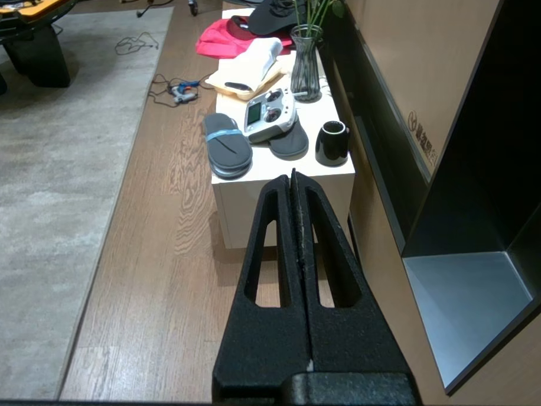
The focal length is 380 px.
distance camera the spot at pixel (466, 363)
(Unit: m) 0.696 m.
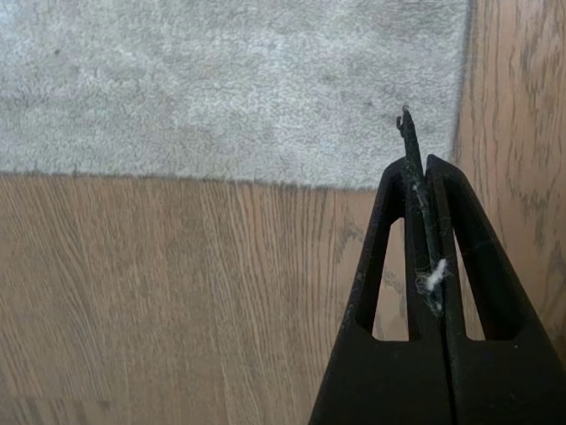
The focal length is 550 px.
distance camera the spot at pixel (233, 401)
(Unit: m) 0.642 m.
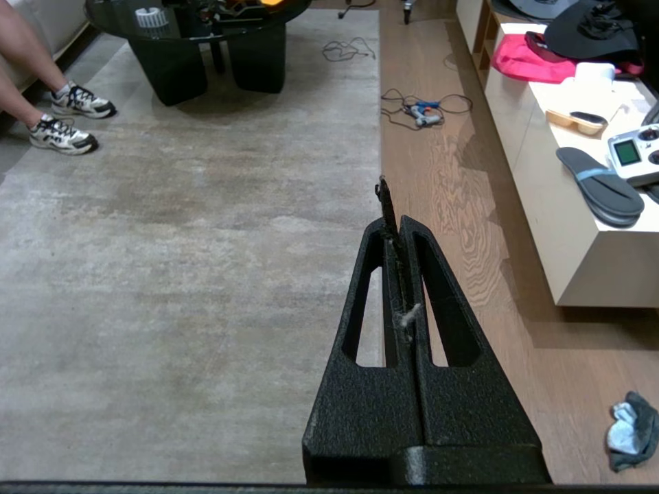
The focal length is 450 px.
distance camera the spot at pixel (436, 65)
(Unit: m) 2.342 m.
